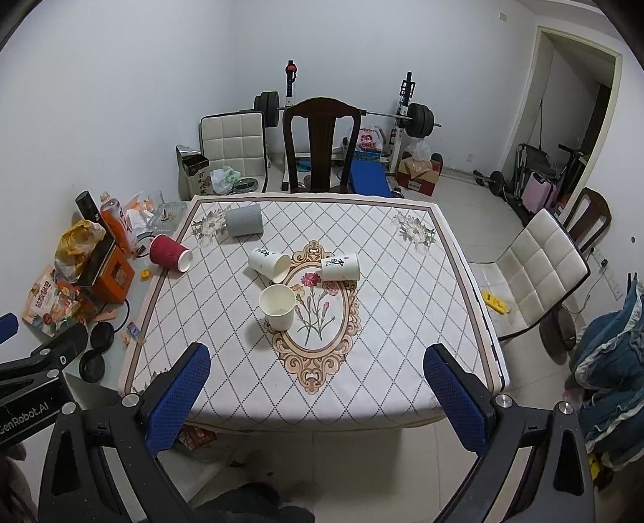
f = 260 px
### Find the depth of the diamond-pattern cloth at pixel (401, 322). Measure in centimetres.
About 58.2 centimetres.

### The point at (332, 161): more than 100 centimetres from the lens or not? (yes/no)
Yes.

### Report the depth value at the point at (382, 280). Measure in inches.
About 26.0 inches.

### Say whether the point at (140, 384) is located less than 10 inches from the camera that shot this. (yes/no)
No.

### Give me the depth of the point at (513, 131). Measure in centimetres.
About 215.5 centimetres.

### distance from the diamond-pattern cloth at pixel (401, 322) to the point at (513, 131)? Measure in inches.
About 124.0 inches.

